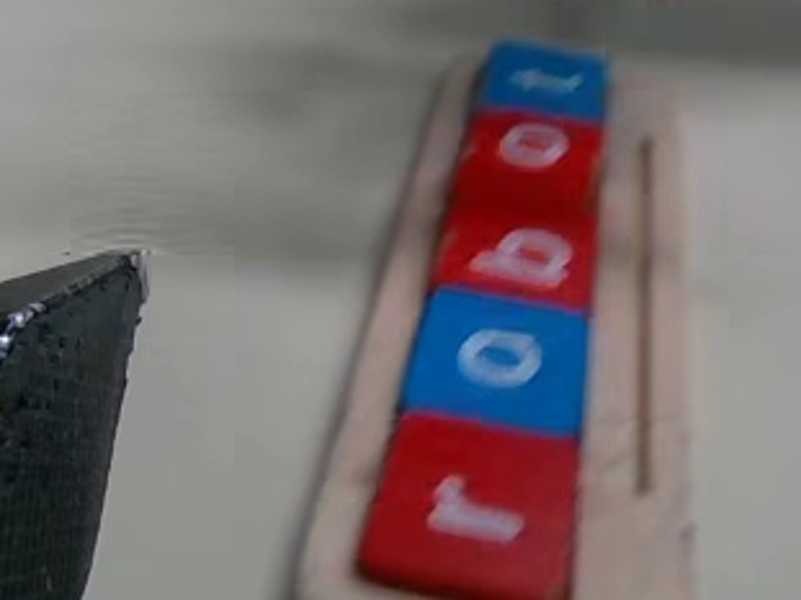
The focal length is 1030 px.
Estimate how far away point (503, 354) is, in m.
0.186
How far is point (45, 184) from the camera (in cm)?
23.1
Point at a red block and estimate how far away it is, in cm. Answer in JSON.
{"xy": [470, 521], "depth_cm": 15.8}
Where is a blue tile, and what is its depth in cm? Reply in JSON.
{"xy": [498, 361], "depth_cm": 18.4}
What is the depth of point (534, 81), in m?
0.257
